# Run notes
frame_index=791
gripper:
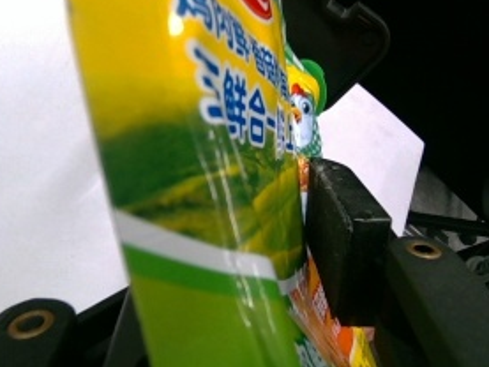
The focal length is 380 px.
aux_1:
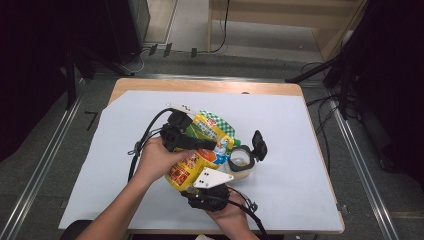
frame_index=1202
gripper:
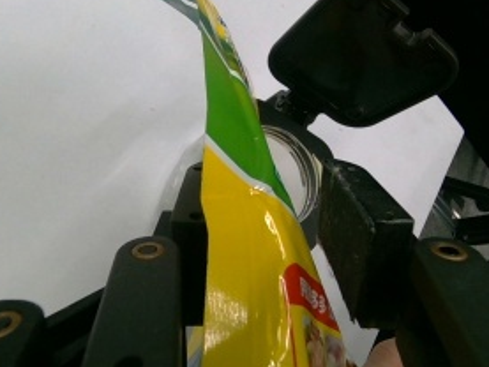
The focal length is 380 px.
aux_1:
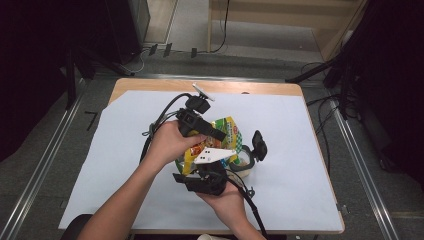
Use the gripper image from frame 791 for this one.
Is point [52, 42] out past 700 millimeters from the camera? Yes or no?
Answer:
No
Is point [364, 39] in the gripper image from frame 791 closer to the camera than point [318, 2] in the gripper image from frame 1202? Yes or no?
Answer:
No
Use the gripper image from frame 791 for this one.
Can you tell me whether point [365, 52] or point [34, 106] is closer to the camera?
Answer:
Point [365, 52]
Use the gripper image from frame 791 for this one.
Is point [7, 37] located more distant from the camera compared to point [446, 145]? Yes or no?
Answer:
No
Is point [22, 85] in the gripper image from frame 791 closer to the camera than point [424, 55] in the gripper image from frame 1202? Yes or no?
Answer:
No
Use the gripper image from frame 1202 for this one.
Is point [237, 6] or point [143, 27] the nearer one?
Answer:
Point [143, 27]
